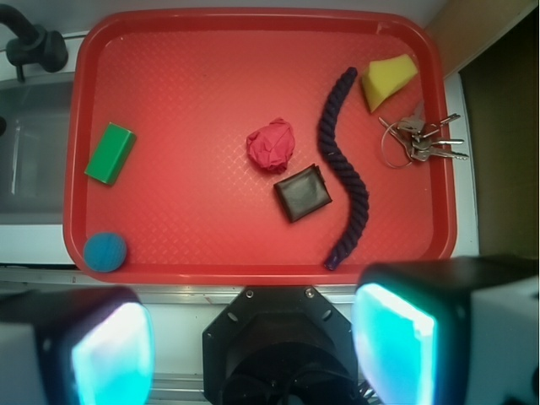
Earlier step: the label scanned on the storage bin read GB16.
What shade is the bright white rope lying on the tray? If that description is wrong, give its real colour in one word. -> Navy
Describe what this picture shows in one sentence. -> A tray holding several small objects, including a rope, a bunch of keys, a ball and some blocks, sits beside a sink with parts of a gripper at the bottom of the view.
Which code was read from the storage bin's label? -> GB16
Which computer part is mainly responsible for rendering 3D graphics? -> The graphics card (GPU)
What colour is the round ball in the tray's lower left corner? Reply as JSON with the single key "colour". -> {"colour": "blue"}
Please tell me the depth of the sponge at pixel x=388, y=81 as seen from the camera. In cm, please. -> Estimated at 28.2 cm.
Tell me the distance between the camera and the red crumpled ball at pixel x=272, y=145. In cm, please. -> Close to 27.5 cm.
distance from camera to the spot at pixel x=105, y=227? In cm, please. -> Roughly 29.0 cm from the viewpoint.
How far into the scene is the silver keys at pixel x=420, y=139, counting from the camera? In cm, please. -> I'd estimate 29.4 cm.
